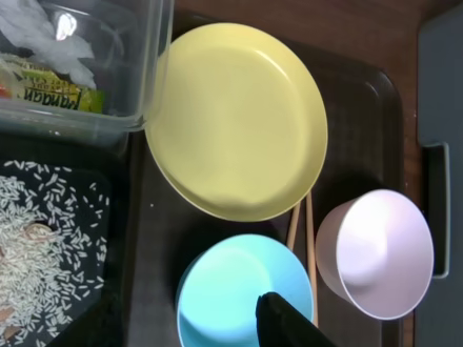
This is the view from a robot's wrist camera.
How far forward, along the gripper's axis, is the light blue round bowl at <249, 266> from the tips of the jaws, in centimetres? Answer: 18.5 centimetres.
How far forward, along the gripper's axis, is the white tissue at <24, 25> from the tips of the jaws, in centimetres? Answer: 21.9 centimetres.
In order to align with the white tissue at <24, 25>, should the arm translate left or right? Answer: left
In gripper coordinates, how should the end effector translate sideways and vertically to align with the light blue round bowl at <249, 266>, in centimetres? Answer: It's 5.8 centimetres right and 13.3 centimetres down in the gripper's frame.
